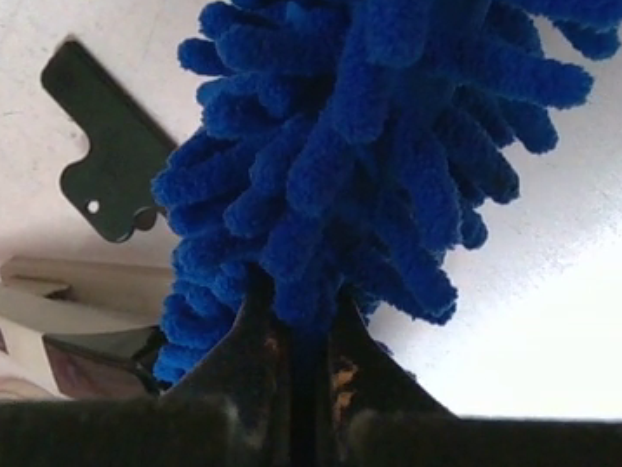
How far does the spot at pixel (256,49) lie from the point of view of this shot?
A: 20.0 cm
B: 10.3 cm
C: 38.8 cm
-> B
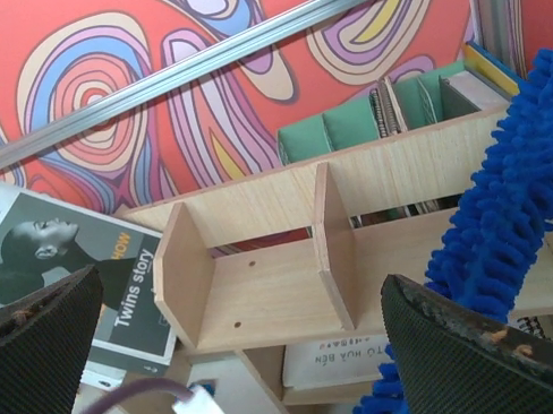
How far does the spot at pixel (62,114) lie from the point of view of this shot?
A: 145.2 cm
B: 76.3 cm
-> B
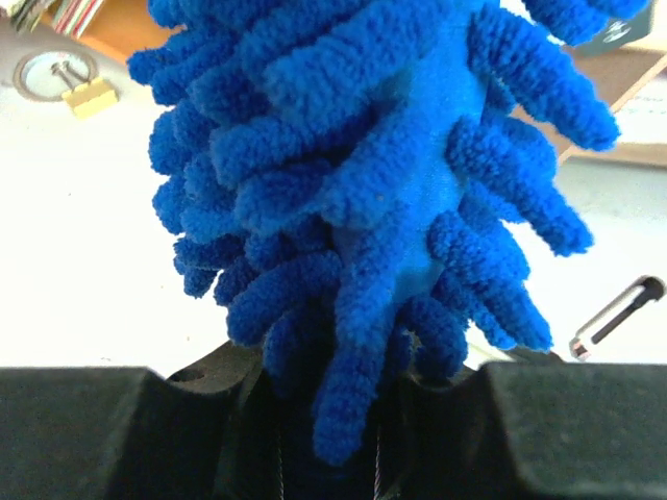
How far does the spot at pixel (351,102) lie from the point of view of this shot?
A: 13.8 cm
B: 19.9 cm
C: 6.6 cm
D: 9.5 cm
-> C
